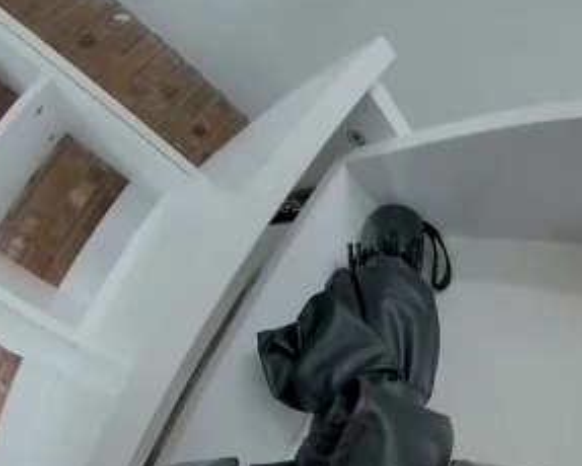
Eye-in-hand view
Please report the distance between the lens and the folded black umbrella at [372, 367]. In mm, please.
Approximately 113 mm.
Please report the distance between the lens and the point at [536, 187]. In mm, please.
Approximately 129 mm.
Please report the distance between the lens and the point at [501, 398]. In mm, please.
Approximately 111 mm.
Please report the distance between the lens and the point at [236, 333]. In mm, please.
Approximately 146 mm.
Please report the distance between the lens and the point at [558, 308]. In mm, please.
Approximately 118 mm.
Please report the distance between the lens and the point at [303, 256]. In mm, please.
Approximately 177 mm.
